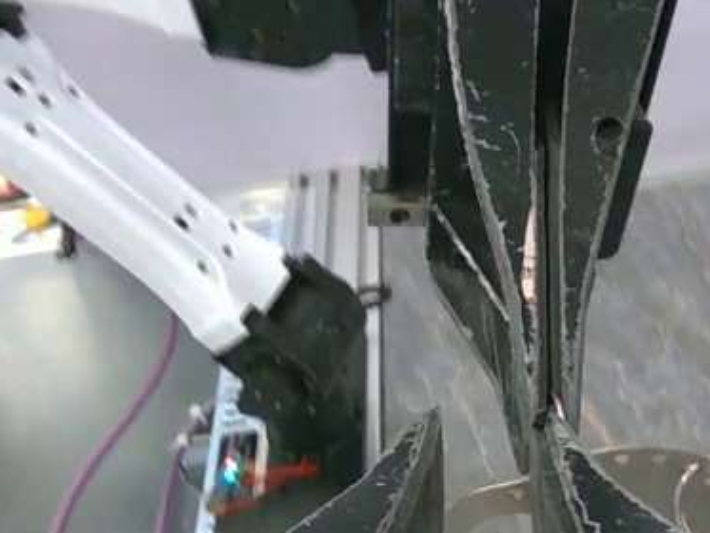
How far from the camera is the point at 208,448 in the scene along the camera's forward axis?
623mm

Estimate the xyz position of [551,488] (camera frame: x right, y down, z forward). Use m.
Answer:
(0.025, 0.028, 0.101)

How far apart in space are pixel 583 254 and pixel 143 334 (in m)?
0.585

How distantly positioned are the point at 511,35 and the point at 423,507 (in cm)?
12.1

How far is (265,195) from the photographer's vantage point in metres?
0.841

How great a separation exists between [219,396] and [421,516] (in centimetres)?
57.7

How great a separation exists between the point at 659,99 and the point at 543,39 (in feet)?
2.067

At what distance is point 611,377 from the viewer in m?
0.588

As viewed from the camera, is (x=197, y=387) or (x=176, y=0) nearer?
(x=176, y=0)

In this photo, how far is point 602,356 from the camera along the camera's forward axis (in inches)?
23.78

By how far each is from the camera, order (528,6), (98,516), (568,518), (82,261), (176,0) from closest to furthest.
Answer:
(568,518), (528,6), (176,0), (98,516), (82,261)

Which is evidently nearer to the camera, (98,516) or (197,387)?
(98,516)

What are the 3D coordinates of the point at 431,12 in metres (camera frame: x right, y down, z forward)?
(0.019, -0.060, 0.200)

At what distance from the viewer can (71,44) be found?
0.762m

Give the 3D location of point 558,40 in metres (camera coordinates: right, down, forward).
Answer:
(0.048, -0.053, 0.192)

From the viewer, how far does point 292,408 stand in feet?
1.694

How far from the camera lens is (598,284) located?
2.159ft

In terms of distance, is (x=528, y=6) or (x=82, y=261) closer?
(x=528, y=6)

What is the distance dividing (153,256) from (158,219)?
2.1 cm

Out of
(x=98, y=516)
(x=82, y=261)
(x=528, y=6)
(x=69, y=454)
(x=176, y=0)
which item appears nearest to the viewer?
(x=528, y=6)

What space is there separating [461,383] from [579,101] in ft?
1.466

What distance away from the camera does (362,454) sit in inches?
23.11

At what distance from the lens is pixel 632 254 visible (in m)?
0.675
